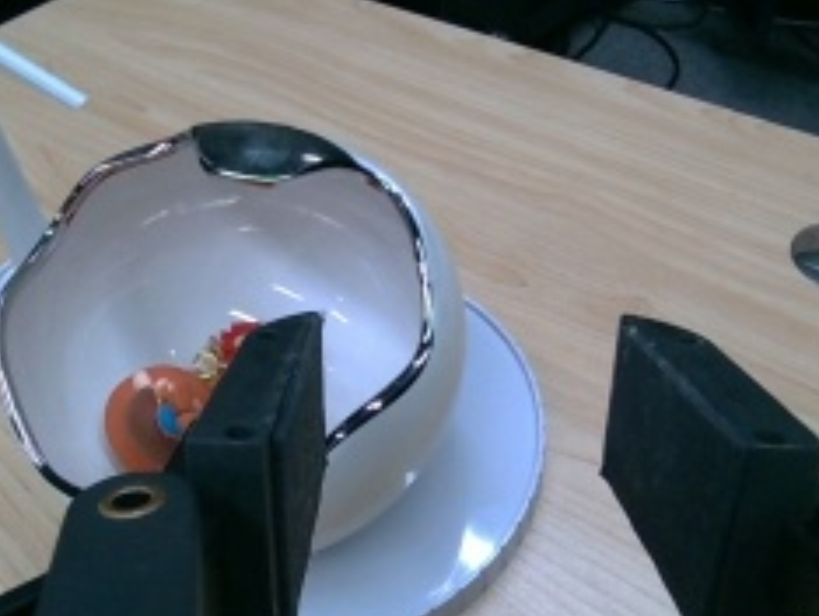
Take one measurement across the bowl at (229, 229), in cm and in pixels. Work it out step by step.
Real size ≈ 13.7 cm
Edge pixels: (16, 272), (460, 372)
Size in the image = √((460 − 16)² + (372 − 272)²) = 455 px
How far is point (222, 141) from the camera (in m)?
0.214
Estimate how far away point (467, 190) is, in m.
0.379
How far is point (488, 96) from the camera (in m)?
0.433
